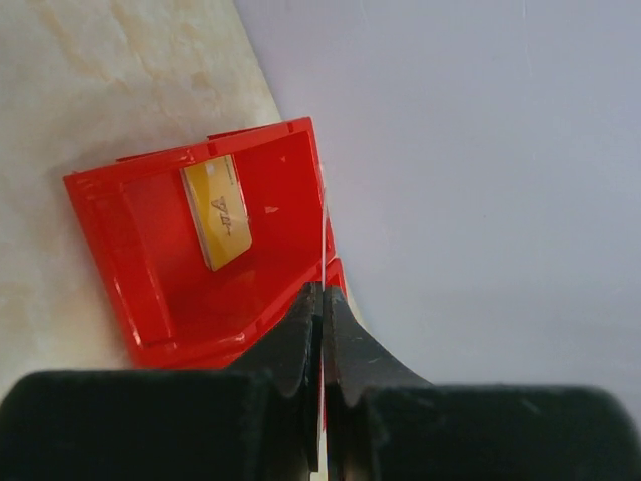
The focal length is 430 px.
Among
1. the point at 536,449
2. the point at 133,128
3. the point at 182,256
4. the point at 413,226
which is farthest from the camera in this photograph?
the point at 413,226

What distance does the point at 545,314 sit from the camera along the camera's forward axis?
1.678 feet

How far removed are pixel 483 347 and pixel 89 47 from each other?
0.56m

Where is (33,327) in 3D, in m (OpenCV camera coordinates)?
(-0.154, 0.046, 0.229)

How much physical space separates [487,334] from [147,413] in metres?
0.60

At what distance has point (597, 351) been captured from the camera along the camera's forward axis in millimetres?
521

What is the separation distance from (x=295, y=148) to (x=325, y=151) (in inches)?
5.12

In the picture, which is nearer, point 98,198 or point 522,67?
point 98,198

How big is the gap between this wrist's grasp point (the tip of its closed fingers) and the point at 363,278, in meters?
0.43

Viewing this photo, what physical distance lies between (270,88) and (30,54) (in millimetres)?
242

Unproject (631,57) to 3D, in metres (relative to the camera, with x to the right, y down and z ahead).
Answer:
(0.232, -0.137, 0.319)

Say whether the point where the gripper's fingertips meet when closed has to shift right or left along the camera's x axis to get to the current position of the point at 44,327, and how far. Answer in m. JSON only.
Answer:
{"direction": "left", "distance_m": 0.151}

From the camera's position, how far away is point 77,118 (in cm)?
25.6

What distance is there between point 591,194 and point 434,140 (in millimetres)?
153

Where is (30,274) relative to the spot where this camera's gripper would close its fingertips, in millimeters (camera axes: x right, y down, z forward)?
(-155, -1, 80)

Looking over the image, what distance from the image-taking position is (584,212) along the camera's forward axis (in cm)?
41.3

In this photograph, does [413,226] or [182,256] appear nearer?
[182,256]

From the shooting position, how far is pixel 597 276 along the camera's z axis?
1.481ft

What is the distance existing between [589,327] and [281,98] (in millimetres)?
435

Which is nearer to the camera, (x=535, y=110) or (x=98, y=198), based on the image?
(x=98, y=198)

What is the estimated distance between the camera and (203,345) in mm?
258

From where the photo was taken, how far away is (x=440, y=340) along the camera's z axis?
0.61 meters

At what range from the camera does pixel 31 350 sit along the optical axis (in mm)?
228

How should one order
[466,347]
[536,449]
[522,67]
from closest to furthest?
1. [536,449]
2. [522,67]
3. [466,347]

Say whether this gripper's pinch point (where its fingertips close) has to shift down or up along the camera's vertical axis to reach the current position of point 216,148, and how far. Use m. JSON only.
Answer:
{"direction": "up", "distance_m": 0.071}

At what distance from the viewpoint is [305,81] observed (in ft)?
1.40

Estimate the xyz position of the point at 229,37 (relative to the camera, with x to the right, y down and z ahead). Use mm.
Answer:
(-81, -181, 383)
